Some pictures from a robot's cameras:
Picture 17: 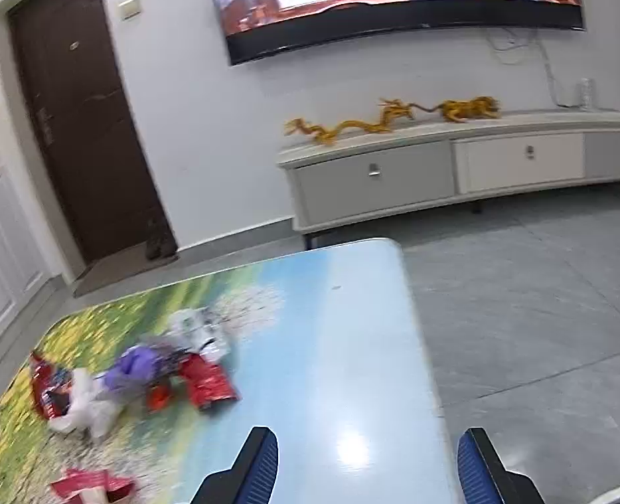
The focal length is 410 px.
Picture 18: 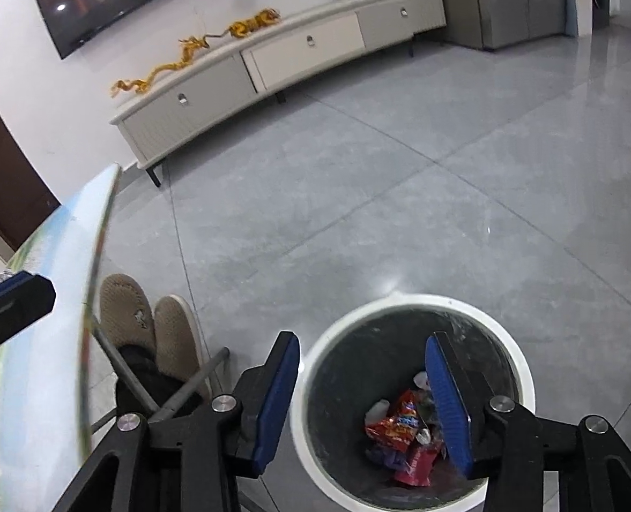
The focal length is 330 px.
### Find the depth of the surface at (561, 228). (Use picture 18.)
0.62 m.

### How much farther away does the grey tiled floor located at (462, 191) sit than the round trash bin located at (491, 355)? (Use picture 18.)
0.49 m.

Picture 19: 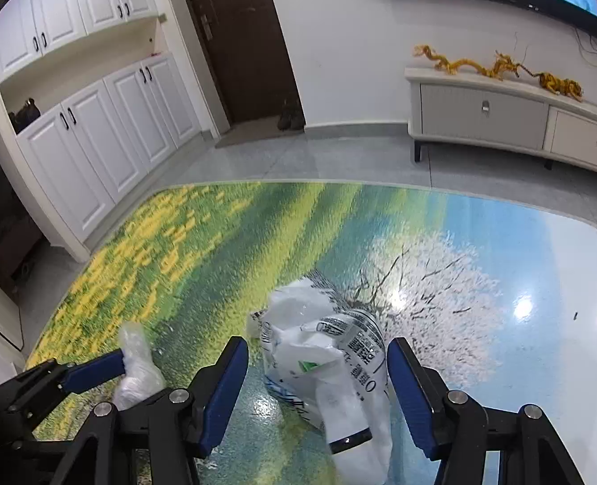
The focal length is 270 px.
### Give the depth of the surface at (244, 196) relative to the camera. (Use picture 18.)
1.10 m.

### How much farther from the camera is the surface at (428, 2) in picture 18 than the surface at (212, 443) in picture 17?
1.07 m.

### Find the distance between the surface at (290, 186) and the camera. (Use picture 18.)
1.05 m.

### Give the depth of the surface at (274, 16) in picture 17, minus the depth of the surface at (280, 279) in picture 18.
0.62 m.

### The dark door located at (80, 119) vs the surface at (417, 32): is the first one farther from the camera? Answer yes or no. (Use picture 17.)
Yes.

